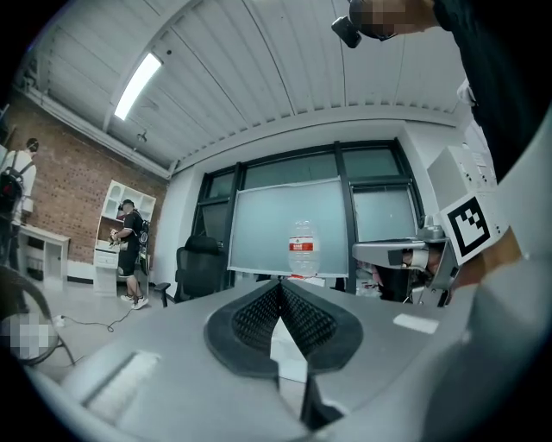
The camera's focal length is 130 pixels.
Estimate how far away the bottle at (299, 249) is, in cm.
93.6
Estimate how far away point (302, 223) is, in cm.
93.4
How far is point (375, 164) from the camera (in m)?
1.50
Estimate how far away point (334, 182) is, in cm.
159.6
